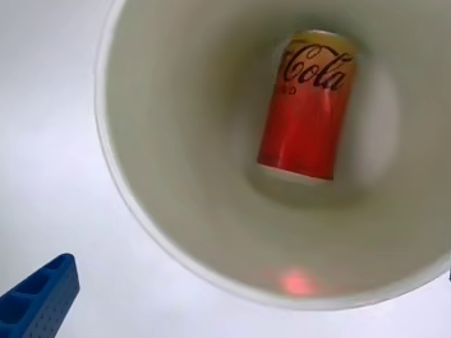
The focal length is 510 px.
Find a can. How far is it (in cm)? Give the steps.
Position in the image: (309, 103)
Opposite edges: (293, 173), (326, 30)
Size in pixels = sqrt((326 - 293)^2 + (173 - 30)^2) = 147 px
True size: about 11.8 cm
Distance = focal length * true size / size in pixels = 510 * 11.8 / 147 = 40.9 cm
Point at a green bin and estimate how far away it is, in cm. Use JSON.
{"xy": [194, 191], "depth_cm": 31.3}
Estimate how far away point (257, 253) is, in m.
0.281
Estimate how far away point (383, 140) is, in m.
0.438
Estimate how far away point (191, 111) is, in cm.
35.8
